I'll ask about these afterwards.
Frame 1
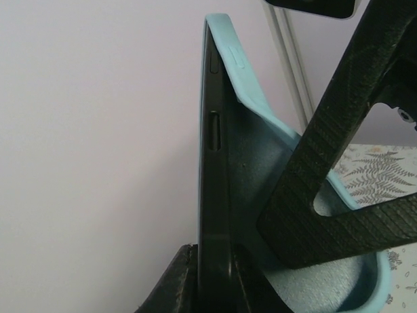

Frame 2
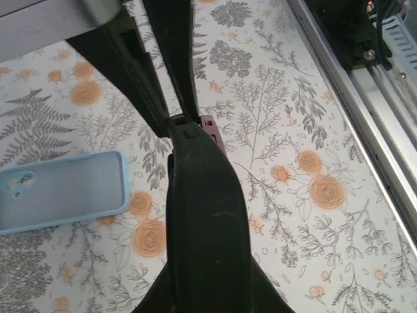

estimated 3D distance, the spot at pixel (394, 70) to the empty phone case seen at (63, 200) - 45.4 cm
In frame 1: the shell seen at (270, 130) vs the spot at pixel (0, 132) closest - The shell seen at (270, 130)
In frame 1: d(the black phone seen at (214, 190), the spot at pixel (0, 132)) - 28.4 cm
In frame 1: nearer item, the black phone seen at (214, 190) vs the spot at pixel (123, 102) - The black phone seen at (214, 190)
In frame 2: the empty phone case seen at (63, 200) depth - 32.9 cm
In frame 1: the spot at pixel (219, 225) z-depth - 7.4 cm
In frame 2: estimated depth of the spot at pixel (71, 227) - 31.9 cm
